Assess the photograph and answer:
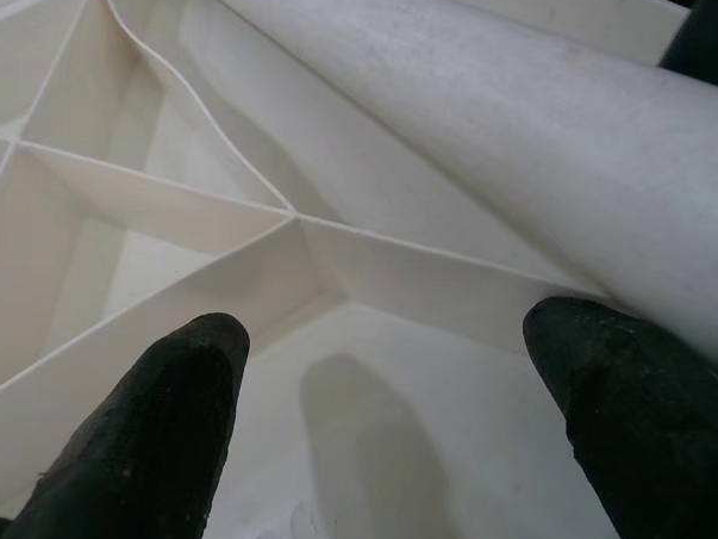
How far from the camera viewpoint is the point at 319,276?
135mm

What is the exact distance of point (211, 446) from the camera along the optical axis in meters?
0.07

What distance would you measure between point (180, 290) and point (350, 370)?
0.162 feet

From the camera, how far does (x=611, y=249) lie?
80 mm

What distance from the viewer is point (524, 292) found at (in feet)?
0.34

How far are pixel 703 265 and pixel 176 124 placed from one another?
187 mm

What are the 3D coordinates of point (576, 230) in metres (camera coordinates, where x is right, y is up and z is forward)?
(0.038, 0.007, 0.084)

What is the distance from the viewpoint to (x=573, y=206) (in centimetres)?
8.3

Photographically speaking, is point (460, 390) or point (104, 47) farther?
point (104, 47)

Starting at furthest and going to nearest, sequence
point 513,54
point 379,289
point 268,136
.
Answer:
1. point 268,136
2. point 379,289
3. point 513,54

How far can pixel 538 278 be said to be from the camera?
100mm

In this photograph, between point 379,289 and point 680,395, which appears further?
point 379,289

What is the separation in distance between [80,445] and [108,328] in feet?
0.17

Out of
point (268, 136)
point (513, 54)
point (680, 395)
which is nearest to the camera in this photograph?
point (680, 395)

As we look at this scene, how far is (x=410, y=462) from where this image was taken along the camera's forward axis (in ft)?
0.39

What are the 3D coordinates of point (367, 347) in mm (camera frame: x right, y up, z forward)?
(2, -22, 133)

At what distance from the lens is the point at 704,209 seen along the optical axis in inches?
2.65

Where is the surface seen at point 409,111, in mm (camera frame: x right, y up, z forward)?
(11, 34, 105)

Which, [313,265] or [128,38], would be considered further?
[128,38]

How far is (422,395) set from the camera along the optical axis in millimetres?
124

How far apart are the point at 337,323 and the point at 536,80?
0.265 feet

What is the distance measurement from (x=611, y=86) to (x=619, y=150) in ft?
0.04

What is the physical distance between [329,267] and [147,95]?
0.442ft
